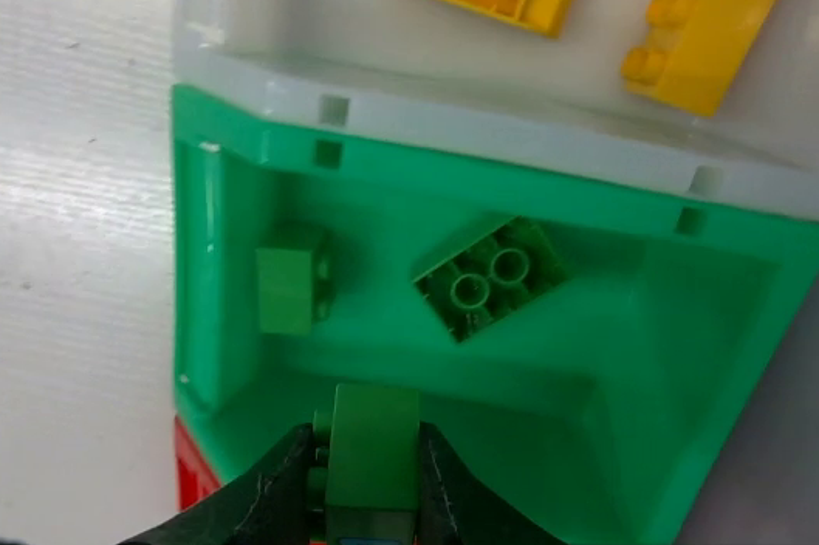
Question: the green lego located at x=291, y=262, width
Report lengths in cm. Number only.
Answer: 2.5

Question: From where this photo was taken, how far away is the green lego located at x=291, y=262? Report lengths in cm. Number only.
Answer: 20.6

